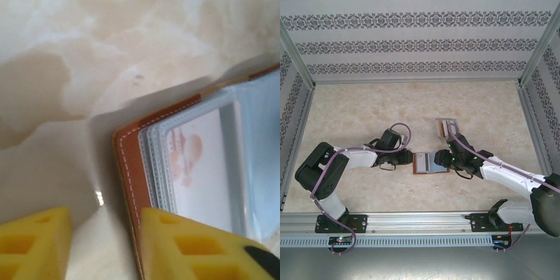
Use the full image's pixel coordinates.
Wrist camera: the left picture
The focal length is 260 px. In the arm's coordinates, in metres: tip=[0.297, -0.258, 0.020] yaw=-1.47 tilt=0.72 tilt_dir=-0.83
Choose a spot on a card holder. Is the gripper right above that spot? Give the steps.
Card holder: at (268, 142)
Going straight down, the gripper lands at: (92, 211)
Offset right in the image ≈ 0.105 m
Offset up in the image ≈ 0.022 m
Image right, in the arm's axes = (cos(yaw), sin(yaw)) = (cos(-1.47), sin(-1.47)) = (0.101, -0.995)
Image up, in the arm's axes = (-sin(yaw), cos(yaw)) = (0.995, 0.101)
Move = offset right × image right + offset up × image up = 0.105 × (0.101, -0.995) + 0.022 × (0.995, 0.101) = (0.032, -0.102) m
New position = tip + move = (0.297, -0.258) + (0.032, -0.102) = (0.329, -0.360) m
Distance to move = √(0.032² + (-0.102)²) = 0.107 m
Lined up (within 0.02 m)? 0.107 ≥ 0.02, so no
